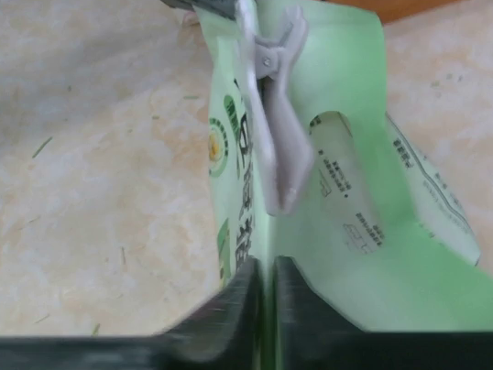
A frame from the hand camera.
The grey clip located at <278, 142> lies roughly 4.6 cm from the fingertips.
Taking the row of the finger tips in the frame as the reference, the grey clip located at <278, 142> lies above it.
